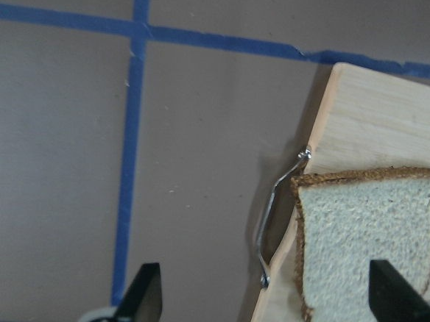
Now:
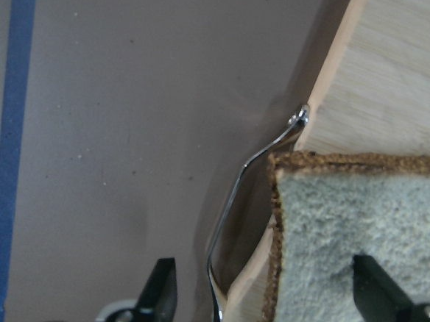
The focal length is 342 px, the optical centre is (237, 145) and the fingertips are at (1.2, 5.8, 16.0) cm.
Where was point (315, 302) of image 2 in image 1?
[326, 260]
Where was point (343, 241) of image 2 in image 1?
[339, 223]
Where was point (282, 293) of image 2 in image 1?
[306, 257]
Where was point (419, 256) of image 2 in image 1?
[383, 226]
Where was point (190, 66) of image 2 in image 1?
[236, 130]
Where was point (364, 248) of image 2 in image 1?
[352, 226]
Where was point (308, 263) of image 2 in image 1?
[320, 238]
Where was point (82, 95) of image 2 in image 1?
[172, 154]
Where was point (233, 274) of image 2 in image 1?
[271, 252]
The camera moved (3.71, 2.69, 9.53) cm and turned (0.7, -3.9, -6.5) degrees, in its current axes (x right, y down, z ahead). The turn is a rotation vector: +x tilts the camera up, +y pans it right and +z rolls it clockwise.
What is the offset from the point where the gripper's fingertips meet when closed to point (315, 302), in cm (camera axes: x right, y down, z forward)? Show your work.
Match in image 1: (326, 260)
Lens distortion: small
Corrected for the turn = (326, 260) rotated by (-0.7, 3.9, 6.5) degrees = (337, 278)
Shift in y = 278 − 302 = -24 px
Pixels from centre = 278 − 145 = 133 px
Depth = (focal length × move down − pixels from centre × move ahead) ÷ shift = (342 × 2.69 − 133 × 9.53) ÷ (-24) = (919.98 − 1267.49) ÷ (-24) = -347.51 ÷ (-24) = 14.5 cm
Right of the camera = (x − centre x) × depth ÷ focal length = (315 − 237) × 14.5 ÷ 342 = 3.3 cm
Down from the camera = (y − centre y) × depth ÷ focal length = (302 − 145) × 14.5 ÷ 342 = 6.7 cm
Offset = (right, down, depth) − fingertips = (3.3, 6.7, 14.5) − (1.2, 5.8, 16.0) = (2.1, 0.9, -1.5) cm
Would closing now pinch that exact spot? maybe
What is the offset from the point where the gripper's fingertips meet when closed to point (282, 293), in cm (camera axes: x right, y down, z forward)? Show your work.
Match in image 1: (306, 257)
Lens distortion: small
Corrected for the turn = (306, 257) rotated by (-0.7, 3.9, 6.5) degrees = (317, 272)
Shift in x = 317 − 282 = 35 px
Pixels from centre = 317 − 237 = 80 px
Depth = (focal length × move right − pixels from centre × move ahead) ÷ shift = (342 × 3.71 − 80 × 9.53) ÷ 35 = (1268.82 − 762.4) ÷ 35 = 506.42 ÷ 35 = 14.5 cm
Right of the camera = (x − centre x) × depth ÷ focal length = (282 − 237) × 14.5 ÷ 342 = 1.9 cm
Down from the camera = (y − centre y) × depth ÷ focal length = (293 − 145) × 14.5 ÷ 342 = 6.3 cm
Offset = (right, down, depth) − fingertips = (1.9, 6.3, 14.5) − (1.2, 5.8, 16.0) = (0.7, 0.5, -1.5) cm
Would closing now pinch that exact spot? yes
